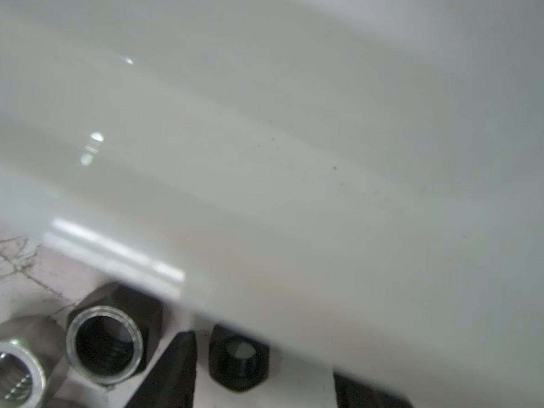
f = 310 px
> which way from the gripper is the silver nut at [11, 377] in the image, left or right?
Left.
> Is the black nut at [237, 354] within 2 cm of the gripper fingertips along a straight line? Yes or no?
Yes.
